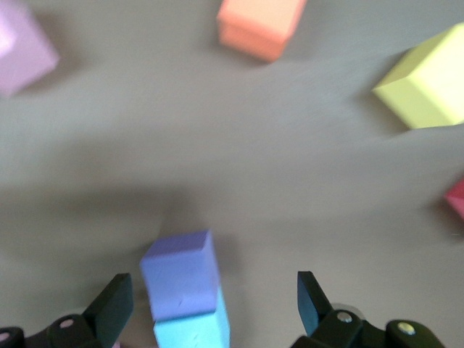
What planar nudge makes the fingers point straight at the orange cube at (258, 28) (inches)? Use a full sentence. The gripper is lined up with the orange cube at (258, 28) once it moves 1.2 inches to the right and 6.7 inches up.
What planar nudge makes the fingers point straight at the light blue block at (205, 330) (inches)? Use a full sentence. The gripper is lined up with the light blue block at (205, 330) once it moves 0.6 inches to the left and 3.8 inches down.
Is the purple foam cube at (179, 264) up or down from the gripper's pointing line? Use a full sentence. In the gripper's own frame, pointing straight at the purple foam cube at (179, 264) requires the gripper to move down.
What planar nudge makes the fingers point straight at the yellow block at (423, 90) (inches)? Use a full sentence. The gripper is lined up with the yellow block at (423, 90) once it moves 6.9 inches to the right and 4.9 inches up.
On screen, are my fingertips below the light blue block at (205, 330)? No.
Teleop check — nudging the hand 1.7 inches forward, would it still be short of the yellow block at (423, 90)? yes
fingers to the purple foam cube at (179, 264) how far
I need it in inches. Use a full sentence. The purple foam cube at (179, 264) lies roughly 4.0 inches from the fingertips.
